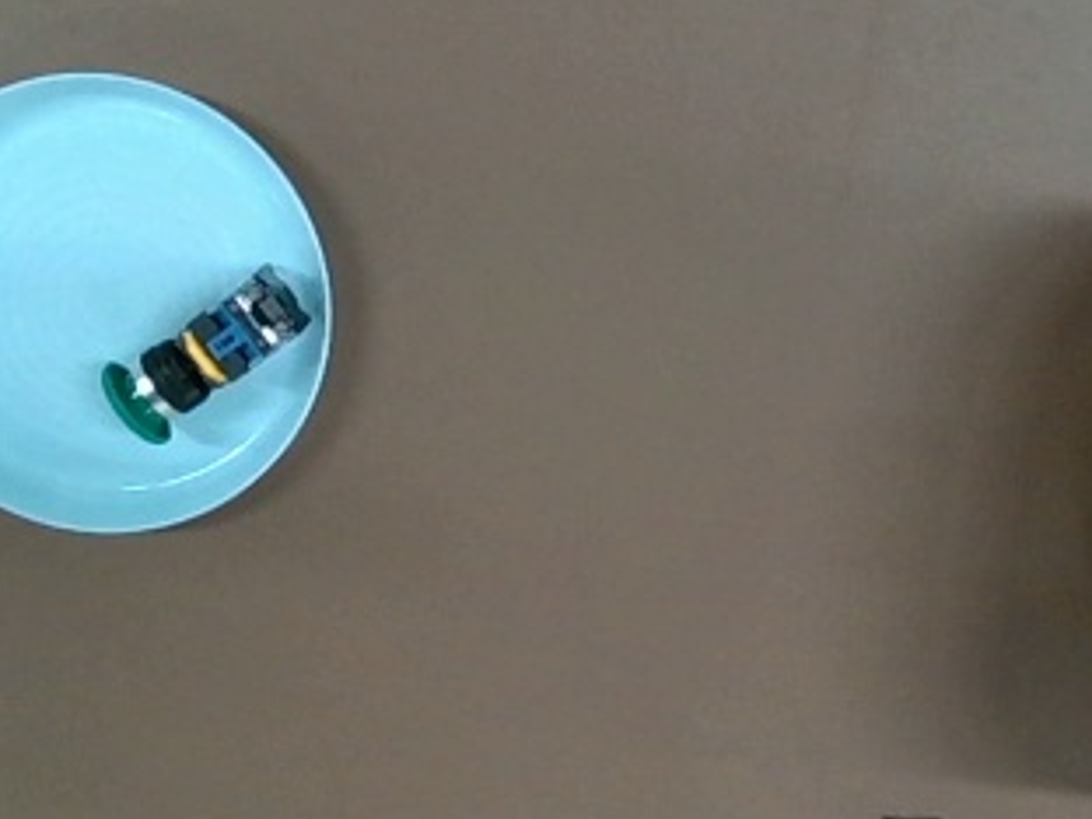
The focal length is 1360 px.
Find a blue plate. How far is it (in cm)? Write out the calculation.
Position in the image: (82, 211)
Opposite edges: (98, 75), (98, 530)
Size in the image = 530 - 75 = 455 px
Real size ≈ 18.4 cm
Distance = focal length · real size / size in the image = 1360 · 18.4 / 455 = 55.0 cm
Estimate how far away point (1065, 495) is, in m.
0.574
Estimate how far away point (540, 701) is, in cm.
58.6
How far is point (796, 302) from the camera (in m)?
0.560
